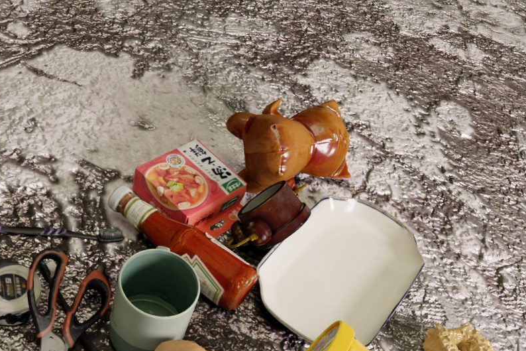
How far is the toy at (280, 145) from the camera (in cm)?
86.2
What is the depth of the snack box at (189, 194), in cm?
80.3
